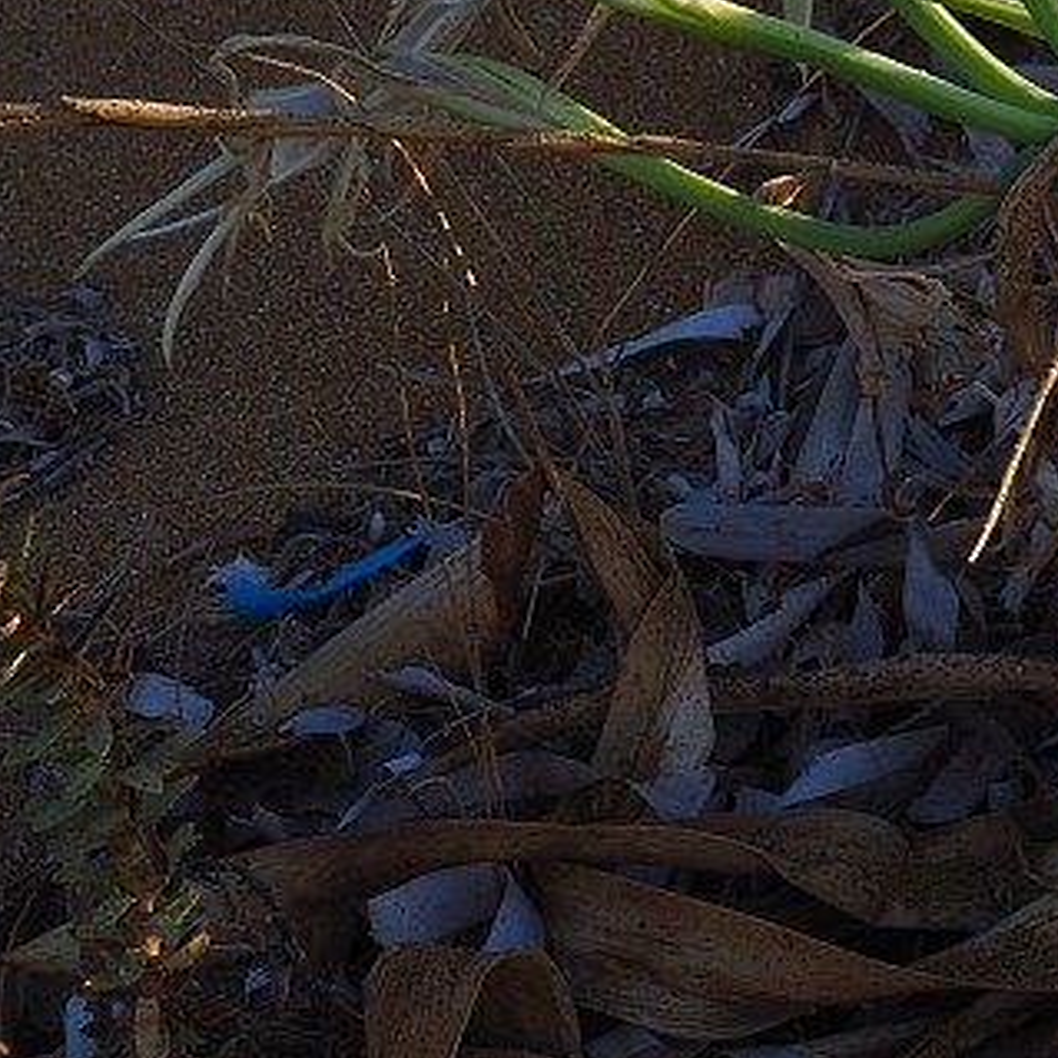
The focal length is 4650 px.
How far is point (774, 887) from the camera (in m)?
0.69
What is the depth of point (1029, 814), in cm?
69.1
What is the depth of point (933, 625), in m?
0.73
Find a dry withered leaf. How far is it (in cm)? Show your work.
Pixel: (721, 844)
Opposite edges: (243, 863), (1019, 863)
Size in pixels = 1019 - 243 = 776 px
Physical size ≈ 11.4 cm
Depth = focal length × physical size / size in pixels = 4650 × 11.4 / 776 = 68.3 cm
